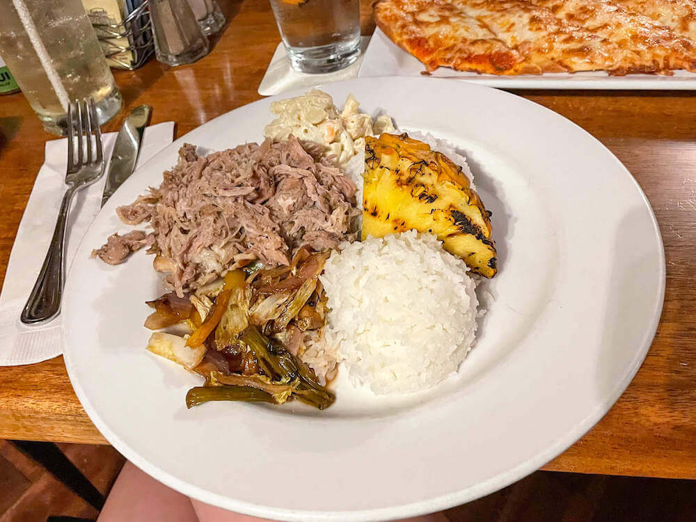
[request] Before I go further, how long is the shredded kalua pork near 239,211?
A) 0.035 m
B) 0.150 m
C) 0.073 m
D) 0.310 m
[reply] B)
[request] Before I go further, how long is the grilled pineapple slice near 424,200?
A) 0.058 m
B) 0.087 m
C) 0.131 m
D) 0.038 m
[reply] B)
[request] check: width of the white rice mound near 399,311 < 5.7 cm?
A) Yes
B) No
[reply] B)
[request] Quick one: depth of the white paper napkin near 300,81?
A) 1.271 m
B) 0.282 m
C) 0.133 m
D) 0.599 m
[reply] D)
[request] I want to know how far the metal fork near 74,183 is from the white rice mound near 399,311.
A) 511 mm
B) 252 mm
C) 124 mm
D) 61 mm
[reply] B)
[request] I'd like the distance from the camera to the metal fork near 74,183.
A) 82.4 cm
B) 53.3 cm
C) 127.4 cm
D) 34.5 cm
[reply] B)
